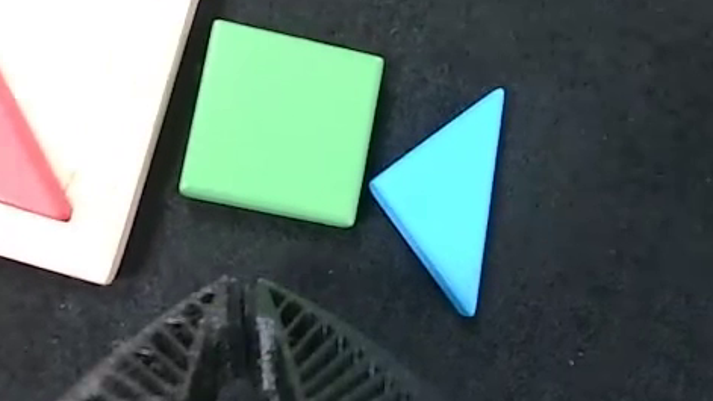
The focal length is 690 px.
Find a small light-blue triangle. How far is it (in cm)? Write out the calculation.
Position in the image: (432, 192)
Edge pixels: (370, 187), (489, 203)
Size in the image = sqrt((489 - 370)^2 + (203 - 187)^2) = 120 px
Real size ≈ 2.5 cm
Depth = focal length * real size / size in the image = 690 * 2.5 / 120 = 14.4 cm
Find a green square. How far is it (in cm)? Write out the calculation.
Position in the image: (286, 105)
Edge pixels: (265, 211), (299, 38)
Size in the image = sqrt((299 - 265)^2 + (211 - 38)^2) = 176 px
Real size ≈ 3.7 cm
Depth = focal length * real size / size in the image = 690 * 3.7 / 176 = 14.5 cm
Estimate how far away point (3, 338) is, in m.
0.14
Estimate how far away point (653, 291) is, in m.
0.16
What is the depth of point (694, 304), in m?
0.16
